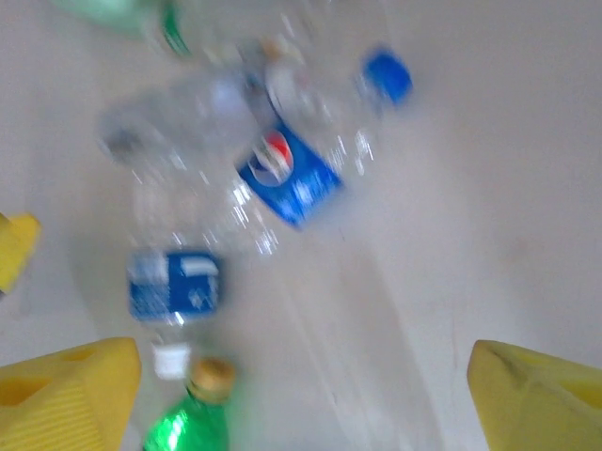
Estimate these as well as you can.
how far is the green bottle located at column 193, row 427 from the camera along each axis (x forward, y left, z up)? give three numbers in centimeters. (25.6, 7.4, -14.1)
